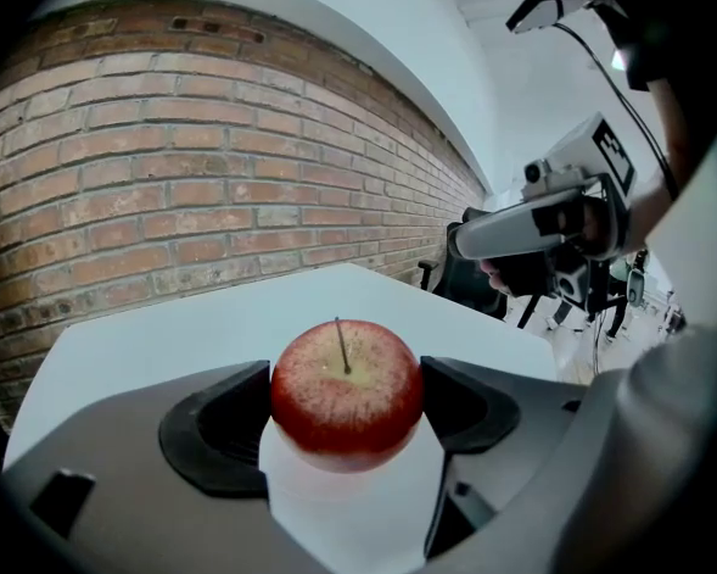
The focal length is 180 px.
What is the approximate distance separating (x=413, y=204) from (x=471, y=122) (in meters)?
0.814

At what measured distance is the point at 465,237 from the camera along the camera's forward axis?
0.119m

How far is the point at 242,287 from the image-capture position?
37.8 centimetres

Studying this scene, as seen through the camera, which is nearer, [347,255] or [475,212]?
[347,255]

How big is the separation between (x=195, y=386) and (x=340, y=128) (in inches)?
24.13

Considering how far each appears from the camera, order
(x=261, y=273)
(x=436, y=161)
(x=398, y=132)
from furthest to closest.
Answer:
(x=436, y=161) → (x=398, y=132) → (x=261, y=273)

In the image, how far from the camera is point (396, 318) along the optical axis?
338mm

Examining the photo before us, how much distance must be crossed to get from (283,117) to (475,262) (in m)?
1.233

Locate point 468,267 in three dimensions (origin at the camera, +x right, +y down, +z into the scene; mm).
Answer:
(712, -121, 1096)

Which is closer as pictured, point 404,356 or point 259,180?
point 404,356

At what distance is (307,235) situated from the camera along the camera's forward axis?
47.6 cm

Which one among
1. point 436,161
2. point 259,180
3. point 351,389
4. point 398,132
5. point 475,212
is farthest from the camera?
point 475,212

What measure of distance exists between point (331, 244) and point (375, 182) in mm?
283

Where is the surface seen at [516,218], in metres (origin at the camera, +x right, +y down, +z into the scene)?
(0.105, -0.044, 0.096)

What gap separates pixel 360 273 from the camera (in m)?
0.532

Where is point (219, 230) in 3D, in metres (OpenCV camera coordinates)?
(-0.287, -0.114, 0.313)

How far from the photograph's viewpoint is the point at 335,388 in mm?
73

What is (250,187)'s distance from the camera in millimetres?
326

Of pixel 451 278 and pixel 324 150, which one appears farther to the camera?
pixel 451 278

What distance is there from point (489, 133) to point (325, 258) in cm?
215.5

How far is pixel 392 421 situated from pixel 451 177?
57.46 inches

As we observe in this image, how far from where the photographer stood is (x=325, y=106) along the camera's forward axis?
361 mm

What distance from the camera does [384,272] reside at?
81.4 centimetres
